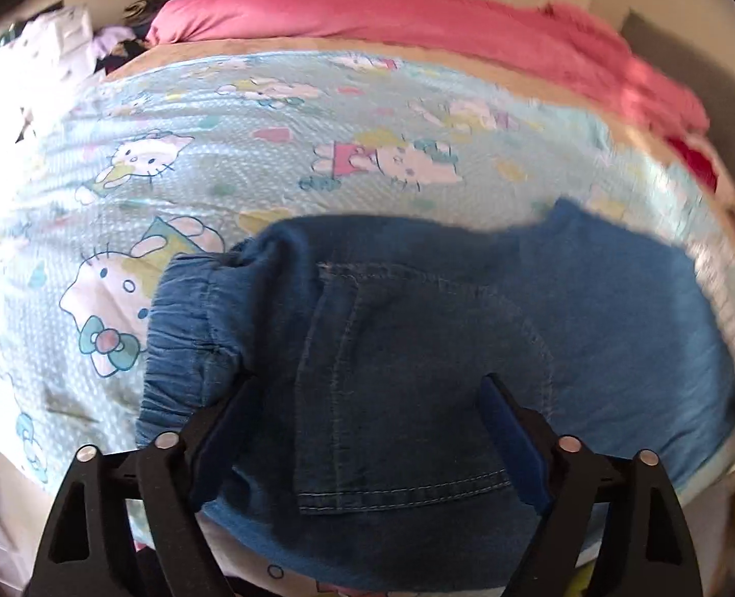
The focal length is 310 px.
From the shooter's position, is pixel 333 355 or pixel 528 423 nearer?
pixel 528 423

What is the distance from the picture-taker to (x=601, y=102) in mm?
574

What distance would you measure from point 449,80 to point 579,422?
1.446 feet

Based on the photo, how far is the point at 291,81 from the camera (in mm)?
311

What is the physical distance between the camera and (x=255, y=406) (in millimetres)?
96

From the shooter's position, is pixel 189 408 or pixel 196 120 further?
pixel 196 120

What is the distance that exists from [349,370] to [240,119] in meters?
0.27

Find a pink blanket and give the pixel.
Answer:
(417,18)

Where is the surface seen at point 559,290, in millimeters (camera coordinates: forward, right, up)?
(162, 114, 5)

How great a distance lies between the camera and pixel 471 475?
0.327 feet

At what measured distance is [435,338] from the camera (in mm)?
128

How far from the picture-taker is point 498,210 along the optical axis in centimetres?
22.0

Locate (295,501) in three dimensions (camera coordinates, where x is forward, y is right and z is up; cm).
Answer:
(8.6, -2.4, -6.7)

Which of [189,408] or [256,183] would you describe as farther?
[256,183]

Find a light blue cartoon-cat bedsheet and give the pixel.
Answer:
[244,141]

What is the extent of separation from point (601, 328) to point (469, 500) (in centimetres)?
13.2

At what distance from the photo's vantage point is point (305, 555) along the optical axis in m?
0.08

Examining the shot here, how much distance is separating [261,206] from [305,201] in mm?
30

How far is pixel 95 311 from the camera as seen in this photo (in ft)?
0.44
